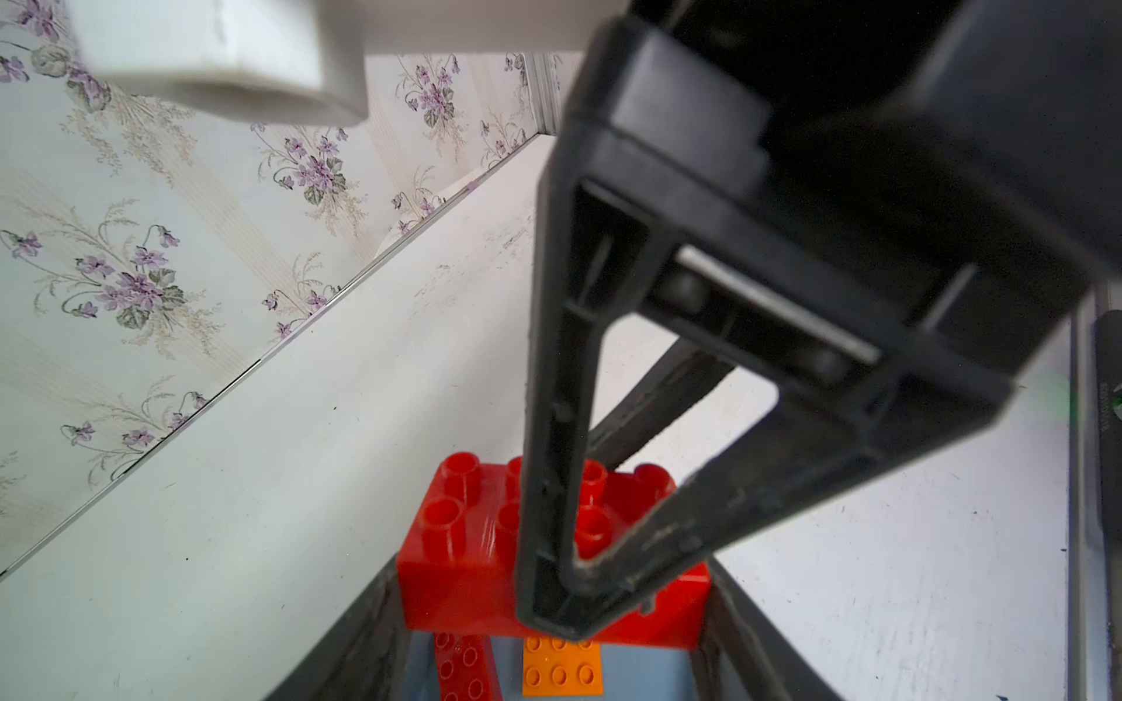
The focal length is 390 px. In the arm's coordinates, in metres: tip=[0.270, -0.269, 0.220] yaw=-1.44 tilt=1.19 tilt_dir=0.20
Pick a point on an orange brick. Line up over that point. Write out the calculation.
Orange brick: pixel (563, 670)
Going straight down, the gripper lands at: (555, 567)
Error right in the picture ≈ -0.029 m, ignoring height (the point only appears right of the landing spot because of the viewpoint)
Error up in the picture ≈ -0.006 m
Picture right, in the arm's axes = (cos(yaw), sin(yaw)) = (cos(-1.44), sin(-1.44)) = (0.130, -0.991)
Picture up, in the arm's axes = (-sin(yaw), cos(yaw)) = (0.991, 0.130)
Move = error right * picture right + error up * picture up = -0.029 * (0.130, -0.991) + (-0.006) * (0.991, 0.130) = (-0.010, 0.028) m
Target = tip + move = (0.270, -0.269) + (-0.010, 0.028) = (0.260, -0.241) m
Distance to move = sqrt((-0.010)^2 + 0.028^2) = 0.030 m
Lined up to begin with (within 0.02 m)? 0.030 >= 0.02, so no
